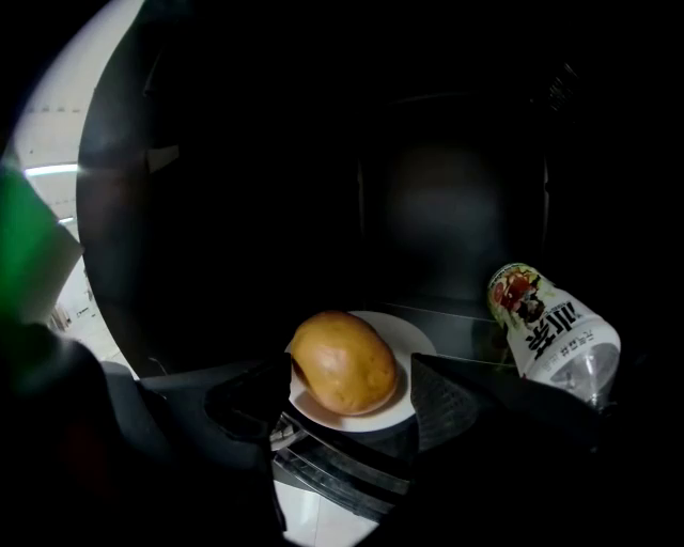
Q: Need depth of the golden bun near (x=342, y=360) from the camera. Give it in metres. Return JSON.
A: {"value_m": 0.086}
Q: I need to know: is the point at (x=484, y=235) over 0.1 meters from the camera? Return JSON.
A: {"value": true}
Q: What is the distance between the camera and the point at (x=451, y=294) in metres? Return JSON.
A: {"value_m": 0.244}
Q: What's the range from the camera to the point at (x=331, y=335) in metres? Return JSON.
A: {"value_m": 0.094}
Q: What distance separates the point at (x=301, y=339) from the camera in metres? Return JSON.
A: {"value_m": 0.100}
